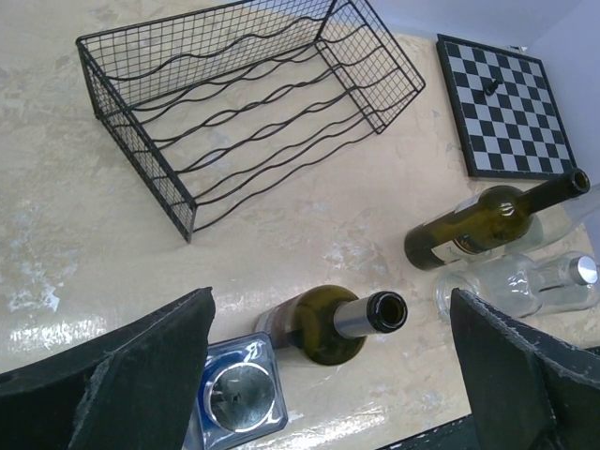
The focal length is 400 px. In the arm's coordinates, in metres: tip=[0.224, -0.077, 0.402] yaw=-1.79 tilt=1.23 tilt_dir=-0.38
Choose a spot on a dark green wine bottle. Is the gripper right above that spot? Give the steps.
Dark green wine bottle: pixel (488, 220)
Going straight down, the gripper lands at: (257, 328)
Offset right in the picture ≈ 0.289 m
Offset up in the picture ≈ 0.152 m
Picture right, in the arm's axes = (cos(yaw), sin(yaw)) = (cos(-1.79), sin(-1.79)) = (-0.217, -0.976)
Picture up, in the arm's axes = (-sin(yaw), cos(yaw)) = (0.976, -0.217)
Move = offset right × picture right + offset up × picture up = 0.289 × (-0.217, -0.976) + 0.152 × (0.976, -0.217) = (0.086, -0.315) m
Target = tip + move = (0.224, -0.077) + (0.086, -0.315) = (0.310, -0.392) m
Distance to move = √(0.086² + (-0.315)²) = 0.327 m
Lined up (within 0.02 m)? 0.327 ≥ 0.02, so no
